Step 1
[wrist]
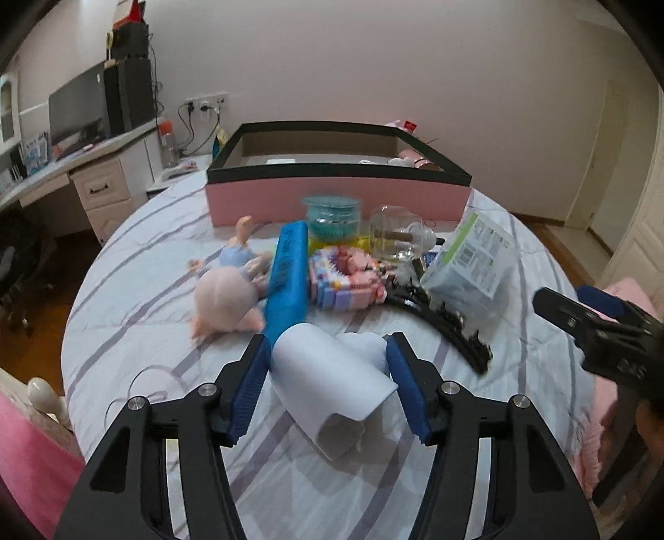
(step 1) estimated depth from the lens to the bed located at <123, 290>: 16.1 cm
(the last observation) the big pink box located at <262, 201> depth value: 22.6 cm
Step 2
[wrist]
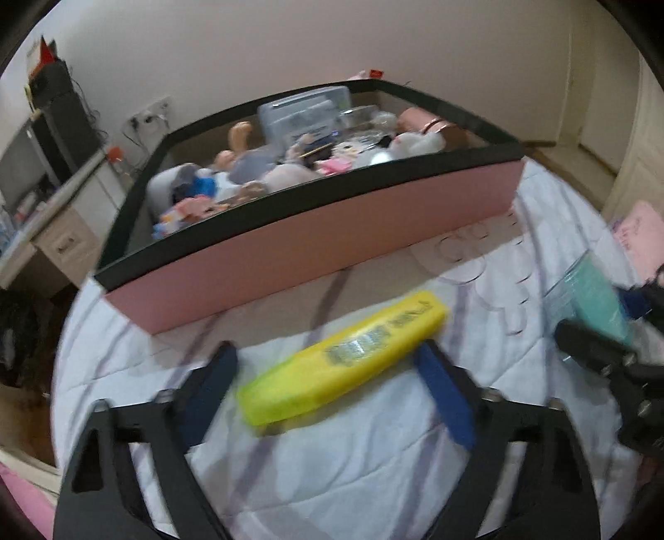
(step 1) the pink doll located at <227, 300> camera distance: 13.3 cm
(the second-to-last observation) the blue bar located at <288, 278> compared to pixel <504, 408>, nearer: Pixel <504, 408>
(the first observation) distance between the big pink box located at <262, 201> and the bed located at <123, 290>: 14.9 cm
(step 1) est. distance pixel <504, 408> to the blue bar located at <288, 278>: 13.3 cm
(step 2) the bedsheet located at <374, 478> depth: 7.7 cm
